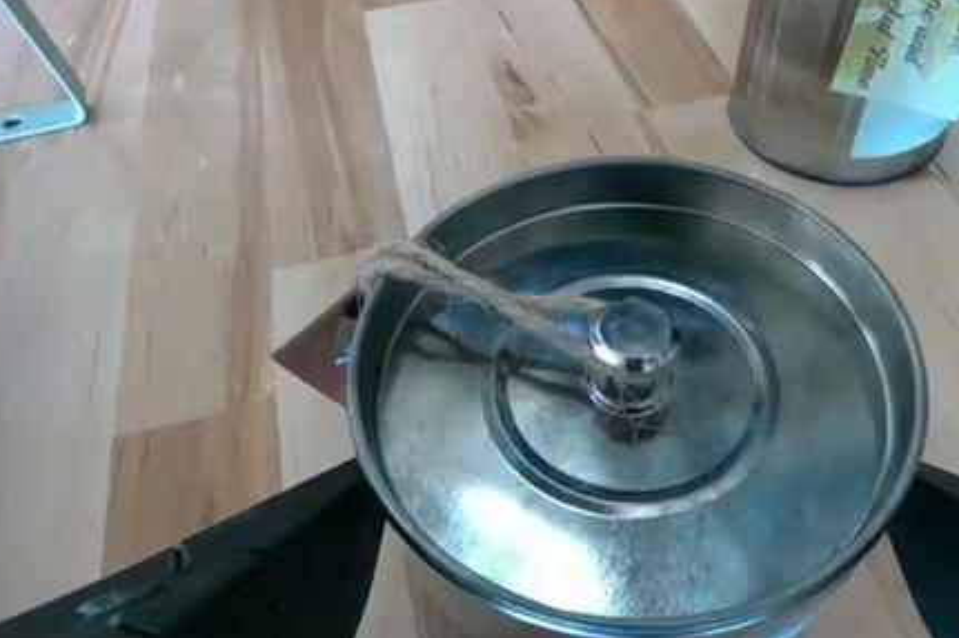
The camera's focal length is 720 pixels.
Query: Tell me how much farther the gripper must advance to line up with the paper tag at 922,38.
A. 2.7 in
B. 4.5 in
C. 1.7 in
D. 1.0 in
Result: B.
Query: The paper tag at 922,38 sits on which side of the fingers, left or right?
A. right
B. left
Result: A.
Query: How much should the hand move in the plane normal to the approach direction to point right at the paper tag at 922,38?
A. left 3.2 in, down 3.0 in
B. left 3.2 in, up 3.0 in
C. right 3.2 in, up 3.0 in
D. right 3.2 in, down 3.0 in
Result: C.
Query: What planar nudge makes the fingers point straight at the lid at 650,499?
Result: Right 0.0 in, up 0.3 in.
